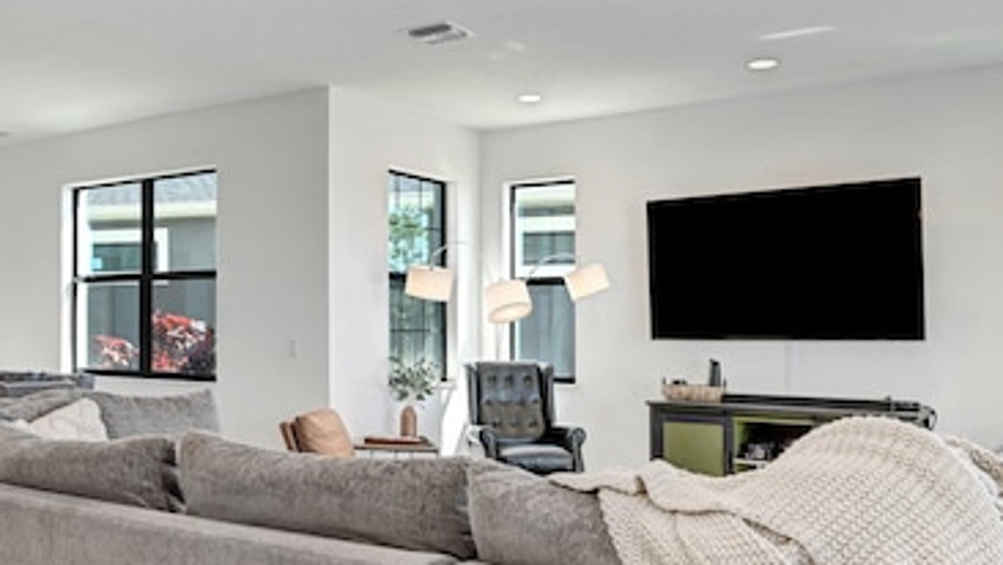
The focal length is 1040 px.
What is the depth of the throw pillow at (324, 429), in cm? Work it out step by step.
Opposite edges: (294, 431), (349, 431)
Real span ≈ 25.4 cm
Apparent span = 349 − 294 = 55 px
Depth = focal length × real span ÷ apparent span = 1040 × 25.4 ÷ 55 = 480.3 cm
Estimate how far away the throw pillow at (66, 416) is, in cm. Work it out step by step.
Opposite edges: (23, 427), (106, 427)
Real span ≈ 30.7 cm
Apparent span = 106 − 23 = 83 px
Depth = focal length × real span ÷ apparent span = 1040 × 30.7 ÷ 83 = 384.7 cm
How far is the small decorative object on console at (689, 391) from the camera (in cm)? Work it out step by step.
Opposite edges: (660, 390), (725, 391)
Real span ≈ 39.2 cm
Apparent span = √((725 − 660)² + (391 − 390)²) = 65 px
Depth = focal length × real span ÷ apparent span = 1040 × 39.2 ÷ 65 = 627.2 cm
